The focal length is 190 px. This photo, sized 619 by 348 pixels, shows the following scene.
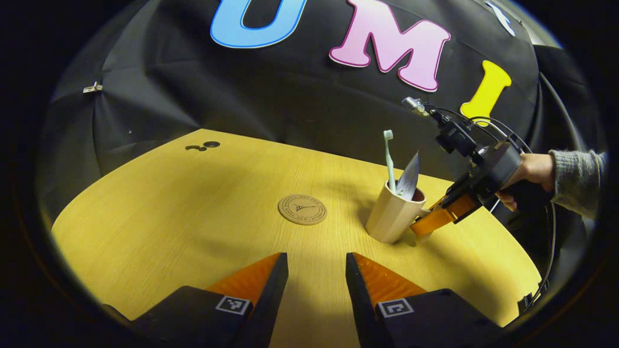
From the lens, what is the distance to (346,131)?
60.6 cm

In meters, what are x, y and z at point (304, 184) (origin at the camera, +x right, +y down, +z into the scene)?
(-0.012, 0.027, 0.452)

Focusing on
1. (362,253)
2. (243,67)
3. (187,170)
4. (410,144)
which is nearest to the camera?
(362,253)

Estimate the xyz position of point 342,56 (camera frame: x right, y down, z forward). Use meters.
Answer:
(0.087, -0.377, 0.431)

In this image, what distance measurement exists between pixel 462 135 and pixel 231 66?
62.7cm

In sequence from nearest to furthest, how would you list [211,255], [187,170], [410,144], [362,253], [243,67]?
[211,255] → [362,253] → [187,170] → [243,67] → [410,144]

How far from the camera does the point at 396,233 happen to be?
28.5 cm

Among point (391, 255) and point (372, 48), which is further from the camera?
point (372, 48)

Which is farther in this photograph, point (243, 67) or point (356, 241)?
point (243, 67)

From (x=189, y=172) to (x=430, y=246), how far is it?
0.552 m

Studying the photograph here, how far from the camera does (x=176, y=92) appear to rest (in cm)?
50.6

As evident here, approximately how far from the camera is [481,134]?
0.513 m

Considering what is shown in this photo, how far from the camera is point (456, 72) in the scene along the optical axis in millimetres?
397

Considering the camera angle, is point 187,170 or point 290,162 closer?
point 187,170

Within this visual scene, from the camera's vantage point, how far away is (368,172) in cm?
60.1

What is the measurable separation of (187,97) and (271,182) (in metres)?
0.502

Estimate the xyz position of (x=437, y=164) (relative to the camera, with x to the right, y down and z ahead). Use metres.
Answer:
(0.508, -0.041, 0.633)

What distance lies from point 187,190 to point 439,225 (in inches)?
18.03

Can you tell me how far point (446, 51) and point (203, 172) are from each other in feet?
2.686

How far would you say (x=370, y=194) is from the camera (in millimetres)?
467

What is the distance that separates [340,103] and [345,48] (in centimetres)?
19.9

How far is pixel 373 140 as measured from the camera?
61.1 cm

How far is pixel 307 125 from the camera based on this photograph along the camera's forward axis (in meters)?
0.621
